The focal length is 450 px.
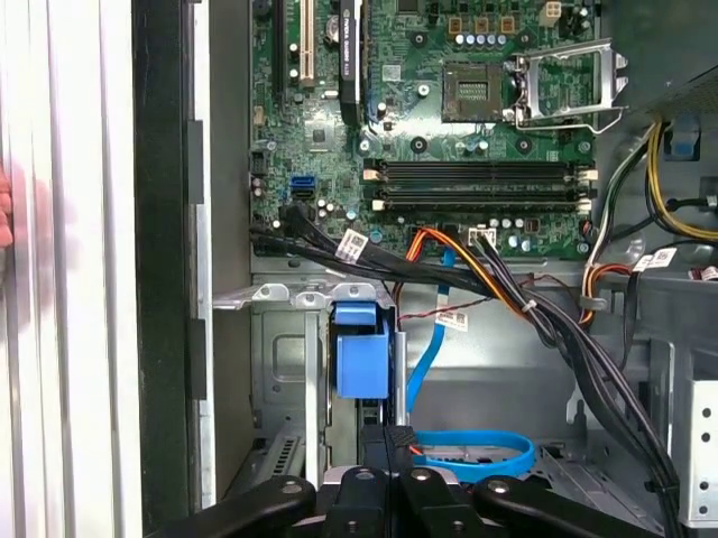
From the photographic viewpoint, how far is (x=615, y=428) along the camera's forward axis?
21.7 cm

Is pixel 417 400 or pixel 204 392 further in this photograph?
pixel 417 400

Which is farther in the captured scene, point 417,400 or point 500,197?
point 417,400

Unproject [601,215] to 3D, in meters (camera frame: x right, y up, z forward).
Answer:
(0.179, 0.043, 0.323)

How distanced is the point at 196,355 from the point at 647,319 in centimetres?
24.9

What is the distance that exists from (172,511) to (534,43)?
0.354 m

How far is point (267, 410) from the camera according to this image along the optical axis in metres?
0.338

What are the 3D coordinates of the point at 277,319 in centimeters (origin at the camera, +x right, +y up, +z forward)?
(-5.9, -3.5, 33.7)

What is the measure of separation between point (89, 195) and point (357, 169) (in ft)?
0.689

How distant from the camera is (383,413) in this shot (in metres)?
0.191

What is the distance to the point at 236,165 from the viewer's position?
278 millimetres

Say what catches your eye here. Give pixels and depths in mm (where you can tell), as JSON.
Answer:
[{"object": "blue flat cable", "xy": [470, 447]}, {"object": "blue bracket", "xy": [364, 356], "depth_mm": 183}, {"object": "green motherboard", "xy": [450, 136], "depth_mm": 318}]

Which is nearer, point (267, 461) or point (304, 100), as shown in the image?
point (267, 461)

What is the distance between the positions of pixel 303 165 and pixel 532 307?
0.182 m

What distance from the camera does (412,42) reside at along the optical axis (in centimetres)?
31.6

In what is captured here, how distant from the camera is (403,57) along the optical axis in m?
0.317

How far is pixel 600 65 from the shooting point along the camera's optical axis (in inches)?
11.66

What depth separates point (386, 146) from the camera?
318mm
